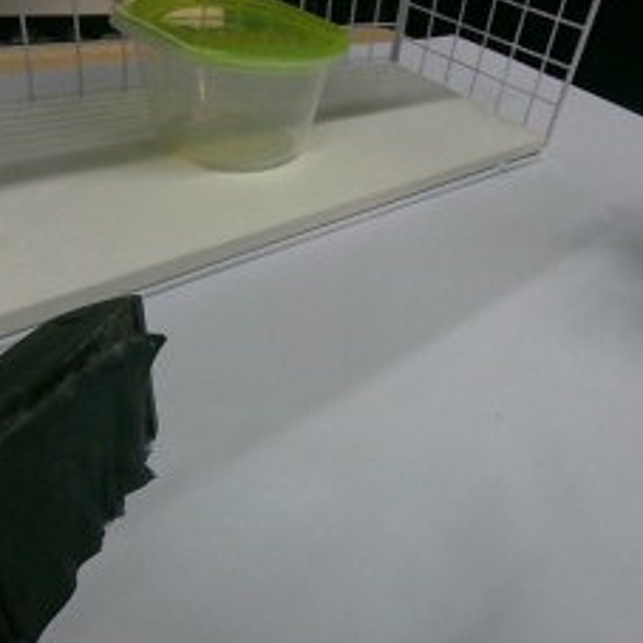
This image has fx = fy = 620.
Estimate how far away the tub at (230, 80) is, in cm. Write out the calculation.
Physical size ≈ 8.7 cm
Edge pixels: (134, 42), (314, 112)
Size in pixels = √((314 − 134)² + (112 − 42)²) = 193 px
Depth = focal length × physical size ÷ size in pixels = 620 × 8.7 ÷ 193 = 27.9 cm
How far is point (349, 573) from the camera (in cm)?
17.1
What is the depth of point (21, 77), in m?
0.341
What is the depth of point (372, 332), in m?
0.254
